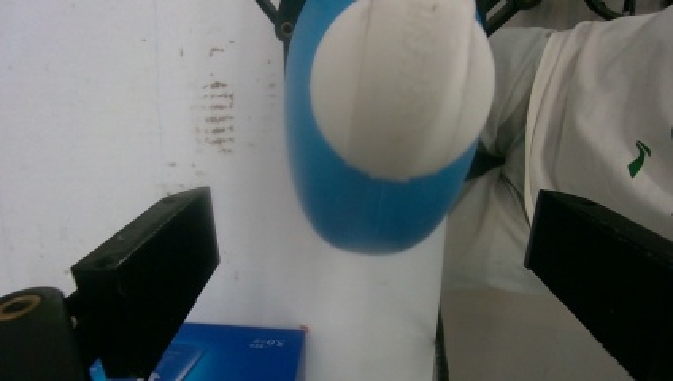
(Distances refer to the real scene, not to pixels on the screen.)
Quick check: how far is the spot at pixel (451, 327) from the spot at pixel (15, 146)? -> Approximately 109.2 cm.
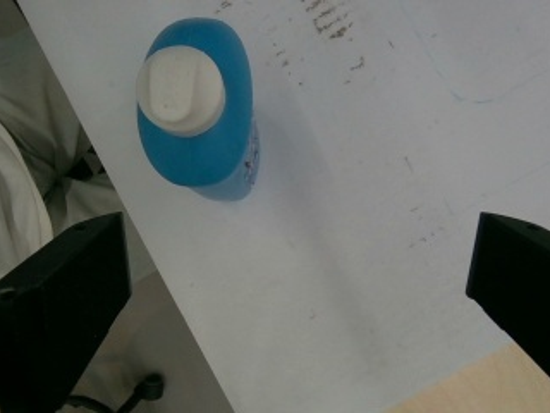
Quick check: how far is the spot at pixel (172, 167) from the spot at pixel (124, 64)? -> Approximately 21.3 cm.
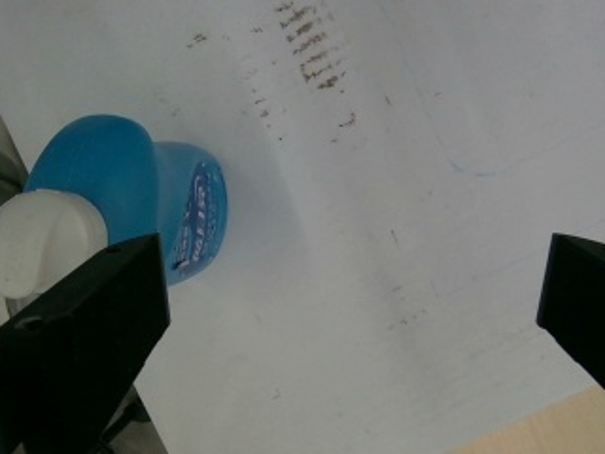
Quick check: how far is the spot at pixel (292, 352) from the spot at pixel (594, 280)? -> Approximately 27.2 cm.
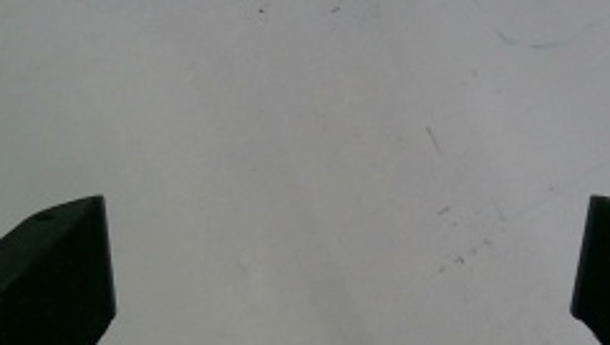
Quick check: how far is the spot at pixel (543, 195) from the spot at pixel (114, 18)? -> Approximately 25.3 cm.
